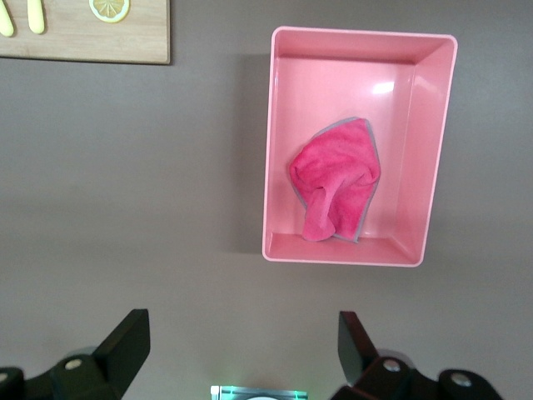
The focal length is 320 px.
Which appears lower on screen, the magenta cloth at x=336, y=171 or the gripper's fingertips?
The gripper's fingertips

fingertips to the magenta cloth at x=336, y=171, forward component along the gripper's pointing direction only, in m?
0.377 m

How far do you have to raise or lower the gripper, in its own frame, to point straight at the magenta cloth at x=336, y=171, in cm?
Up: 6.6 cm

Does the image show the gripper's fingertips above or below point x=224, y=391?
Above

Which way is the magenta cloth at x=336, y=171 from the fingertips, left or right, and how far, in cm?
Right: 12.6 cm

